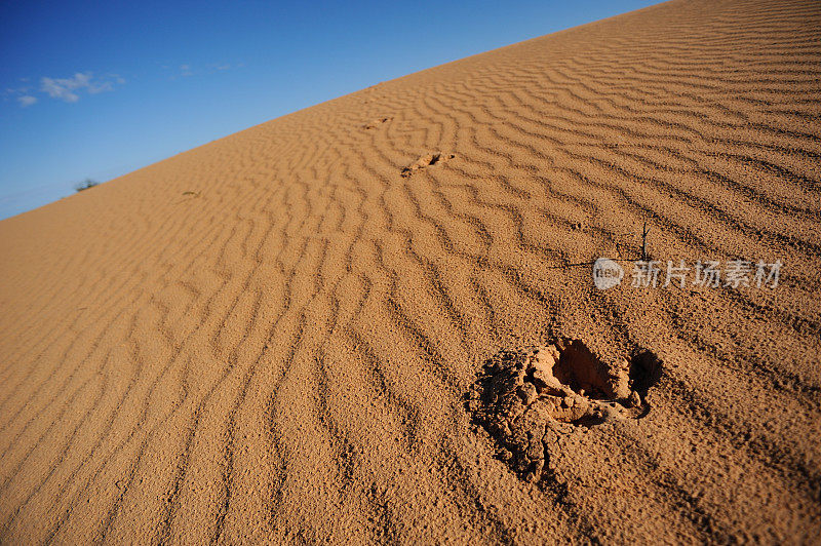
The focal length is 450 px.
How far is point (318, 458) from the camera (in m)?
0.810
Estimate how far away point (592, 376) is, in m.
0.818
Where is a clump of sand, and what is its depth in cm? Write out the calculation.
Position in the image: (554, 396)
Edge pixels: (474, 417), (661, 367)
Size in the image = sqrt((661 - 474)^2 + (417 - 367)^2) = 194 px
Real size: about 33.0 cm
Distance = focal length * real size / size in the image = 450 * 33.0 / 194 = 76.5 cm
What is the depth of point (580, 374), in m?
0.838
